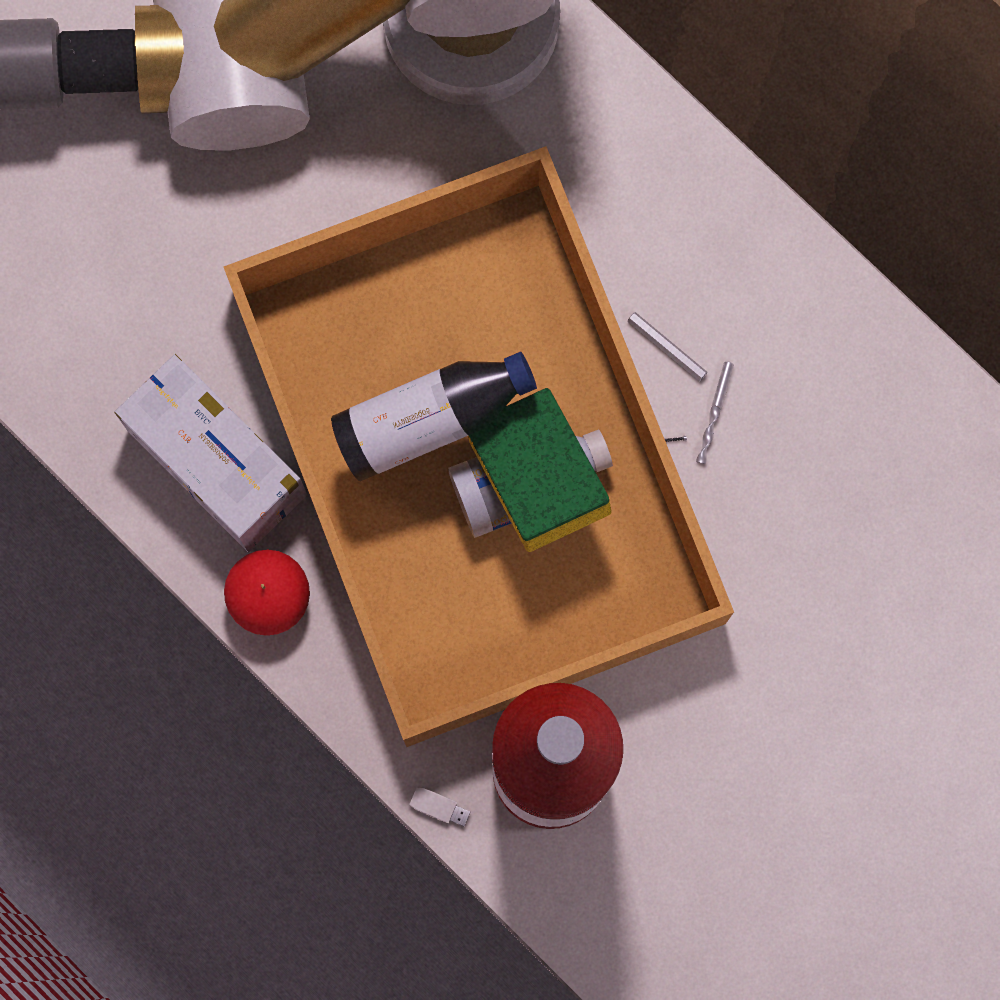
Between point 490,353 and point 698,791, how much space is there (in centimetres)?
37.2

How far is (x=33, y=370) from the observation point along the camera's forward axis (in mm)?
2081

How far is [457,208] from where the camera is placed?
81.78 inches

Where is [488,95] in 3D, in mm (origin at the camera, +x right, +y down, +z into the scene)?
(-9, -315, 2093)

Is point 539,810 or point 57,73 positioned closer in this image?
point 539,810

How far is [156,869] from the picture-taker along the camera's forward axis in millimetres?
2678

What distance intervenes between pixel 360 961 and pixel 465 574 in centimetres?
73.9

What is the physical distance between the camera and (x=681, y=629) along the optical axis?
197.4 centimetres

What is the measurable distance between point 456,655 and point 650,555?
0.167m

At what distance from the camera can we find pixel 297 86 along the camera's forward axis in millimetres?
2028

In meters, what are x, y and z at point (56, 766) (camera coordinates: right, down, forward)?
(-0.444, 0.267, 2.695)

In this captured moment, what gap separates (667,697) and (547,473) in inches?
8.01

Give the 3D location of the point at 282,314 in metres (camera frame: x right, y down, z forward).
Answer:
(-0.169, -0.144, 2.085)

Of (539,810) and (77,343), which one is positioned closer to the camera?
(539,810)

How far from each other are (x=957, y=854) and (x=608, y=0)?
3.179 ft

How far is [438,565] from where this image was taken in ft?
6.738

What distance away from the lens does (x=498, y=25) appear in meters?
1.973

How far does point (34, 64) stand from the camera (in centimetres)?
201.0

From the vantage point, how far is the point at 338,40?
1.964 meters

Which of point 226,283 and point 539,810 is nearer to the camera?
point 539,810

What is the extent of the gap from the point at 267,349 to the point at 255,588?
20.2 centimetres
